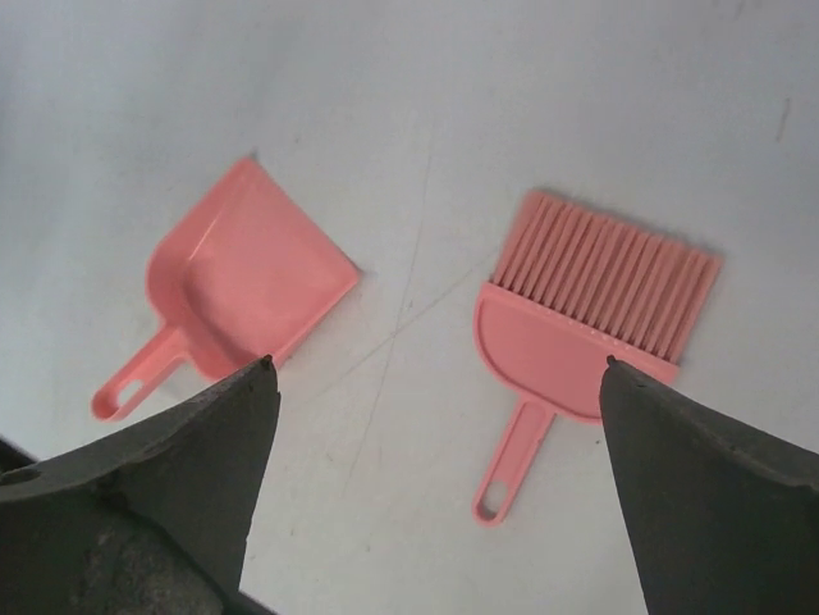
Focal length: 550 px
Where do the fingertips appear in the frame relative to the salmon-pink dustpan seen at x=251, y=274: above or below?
below
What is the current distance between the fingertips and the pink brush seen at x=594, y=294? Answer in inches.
7.7
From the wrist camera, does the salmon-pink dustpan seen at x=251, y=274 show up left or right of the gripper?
left
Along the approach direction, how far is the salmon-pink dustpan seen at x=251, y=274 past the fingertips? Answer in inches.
7.8
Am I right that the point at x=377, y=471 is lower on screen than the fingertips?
yes
